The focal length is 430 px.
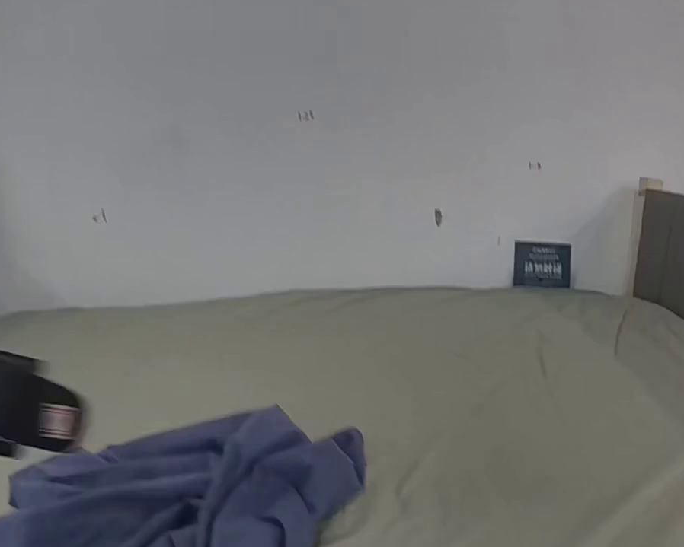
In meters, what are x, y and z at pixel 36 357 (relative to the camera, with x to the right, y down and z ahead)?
(-0.671, 0.142, 0.789)

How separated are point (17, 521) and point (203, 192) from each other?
39.10 inches

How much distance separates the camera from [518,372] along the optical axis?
0.61 metres

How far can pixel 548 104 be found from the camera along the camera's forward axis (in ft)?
3.54

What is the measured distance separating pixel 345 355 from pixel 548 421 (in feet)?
1.11

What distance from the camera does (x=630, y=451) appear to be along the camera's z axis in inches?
15.90

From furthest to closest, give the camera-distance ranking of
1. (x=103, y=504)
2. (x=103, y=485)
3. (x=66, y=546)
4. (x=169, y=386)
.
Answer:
(x=169, y=386) → (x=103, y=485) → (x=103, y=504) → (x=66, y=546)

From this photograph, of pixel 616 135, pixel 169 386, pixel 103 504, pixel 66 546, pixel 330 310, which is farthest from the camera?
pixel 616 135

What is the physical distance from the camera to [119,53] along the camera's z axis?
1.08 meters

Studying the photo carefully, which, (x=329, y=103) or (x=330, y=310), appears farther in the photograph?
(x=329, y=103)

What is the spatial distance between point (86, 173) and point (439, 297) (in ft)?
3.51

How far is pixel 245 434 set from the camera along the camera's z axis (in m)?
0.35

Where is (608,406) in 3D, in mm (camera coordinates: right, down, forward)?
(365, 158, 496)

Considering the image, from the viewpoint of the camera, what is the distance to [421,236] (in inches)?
46.33

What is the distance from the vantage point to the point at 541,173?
112.0 cm

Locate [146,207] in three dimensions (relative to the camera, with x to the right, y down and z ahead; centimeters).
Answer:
(-55.3, -21.5, 118.1)

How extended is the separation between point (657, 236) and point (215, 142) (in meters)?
1.18

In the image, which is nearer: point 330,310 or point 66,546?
point 66,546

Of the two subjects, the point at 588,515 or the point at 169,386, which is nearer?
the point at 588,515

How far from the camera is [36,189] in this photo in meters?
1.17

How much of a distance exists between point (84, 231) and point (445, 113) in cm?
108.3

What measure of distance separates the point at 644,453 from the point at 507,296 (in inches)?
25.84

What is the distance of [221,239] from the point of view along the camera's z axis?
47.06 inches
